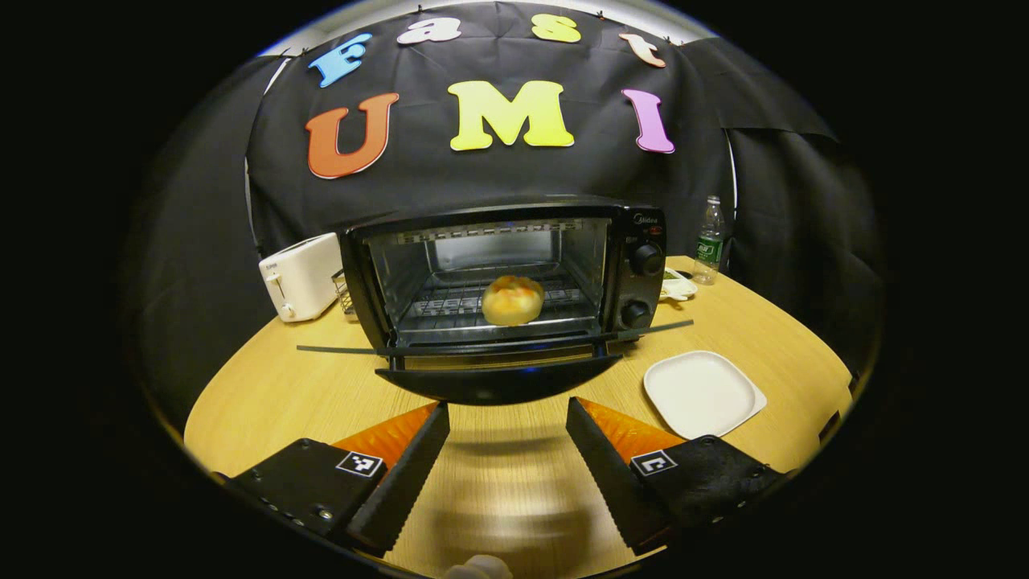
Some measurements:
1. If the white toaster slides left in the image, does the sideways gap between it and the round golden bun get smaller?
No.
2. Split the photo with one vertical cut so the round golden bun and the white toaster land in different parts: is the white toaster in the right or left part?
Left.
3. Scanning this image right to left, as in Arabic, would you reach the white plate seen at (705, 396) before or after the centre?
Before.
